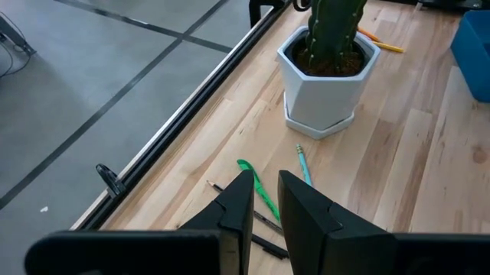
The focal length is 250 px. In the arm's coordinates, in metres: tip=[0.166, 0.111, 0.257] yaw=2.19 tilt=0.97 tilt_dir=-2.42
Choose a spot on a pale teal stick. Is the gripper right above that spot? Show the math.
Pale teal stick: at (298, 146)
Going straight down, the gripper lands at: (283, 271)
Gap right in the image ≈ 0.042 m
Gap up in the image ≈ 0.193 m
Image right, in the arm's axes = (cos(yaw), sin(yaw)) = (cos(2.19), sin(2.19)) = (-0.580, 0.814)
Image up, in the arm's axes = (-sin(yaw), cos(yaw)) = (-0.814, -0.580)
Move = gap right * image right + gap up * image up = 0.042 * (-0.580, 0.814) + 0.193 * (-0.814, -0.580) = (-0.181, -0.078) m
Target = tip + move = (0.166, 0.111) + (-0.181, -0.078) = (-0.015, 0.033) m
Distance to move = sqrt((-0.181)^2 + (-0.078)^2) = 0.197 m
Lined up (within 0.02 m)? 0.197 >= 0.02, so no
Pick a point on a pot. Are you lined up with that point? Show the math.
Pot: at (320, 98)
Going straight down, the gripper lands at: (283, 271)
Gap right in the image ≈ 0.072 m
Gap up in the image ≈ 0.210 m
Image right, in the arm's axes = (cos(yaw), sin(yaw)) = (cos(2.19), sin(2.19)) = (-0.580, 0.814)
Image up, in the arm's axes = (-sin(yaw), cos(yaw)) = (-0.814, -0.580)
Move = gap right * image right + gap up * image up = 0.072 * (-0.580, 0.814) + 0.210 * (-0.814, -0.580) = (-0.213, -0.063) m
Target = tip + move = (0.166, 0.111) + (-0.213, -0.063) = (-0.047, 0.048) m
Distance to move = sqrt((-0.213)^2 + (-0.063)^2) = 0.222 m
Lined up (within 0.02 m)? 0.222 >= 0.02, so no
